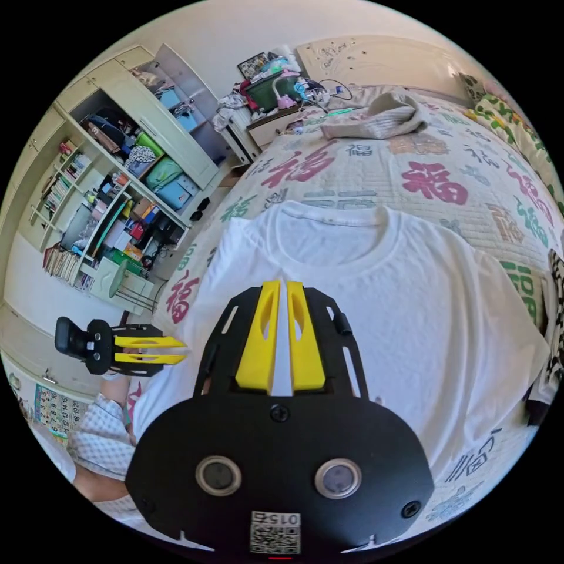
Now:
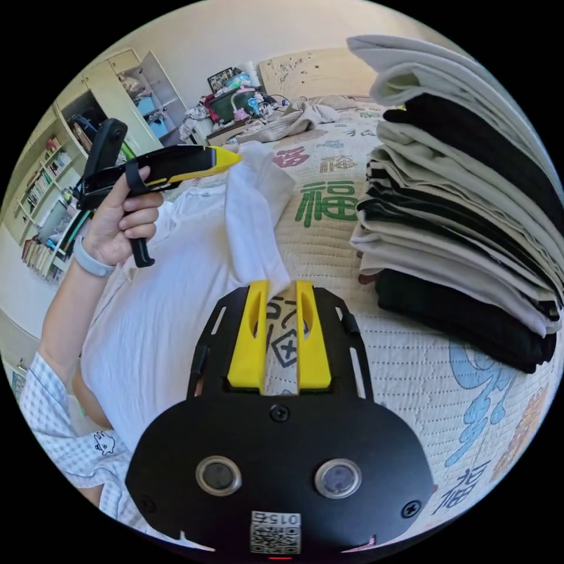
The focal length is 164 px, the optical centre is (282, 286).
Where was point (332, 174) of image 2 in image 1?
[513, 250]
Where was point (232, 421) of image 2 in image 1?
on the gripper
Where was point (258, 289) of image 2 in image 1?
moved
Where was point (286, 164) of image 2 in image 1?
[445, 196]
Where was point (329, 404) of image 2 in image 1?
on the gripper
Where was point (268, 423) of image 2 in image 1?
on the gripper
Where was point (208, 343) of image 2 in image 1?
on the gripper
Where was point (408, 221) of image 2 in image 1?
out of view
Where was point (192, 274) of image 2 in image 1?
hidden
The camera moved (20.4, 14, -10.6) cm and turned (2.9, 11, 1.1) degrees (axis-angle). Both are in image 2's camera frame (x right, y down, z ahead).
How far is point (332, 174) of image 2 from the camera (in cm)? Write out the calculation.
Match in image 1: (513, 250)
Lens distortion: too large to triangulate
Depth by eye ≈ 23.5 cm
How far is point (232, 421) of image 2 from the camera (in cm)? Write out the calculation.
Match in image 1: it moves with the camera, so can't triangulate
Depth by eye ≈ 4.1 cm
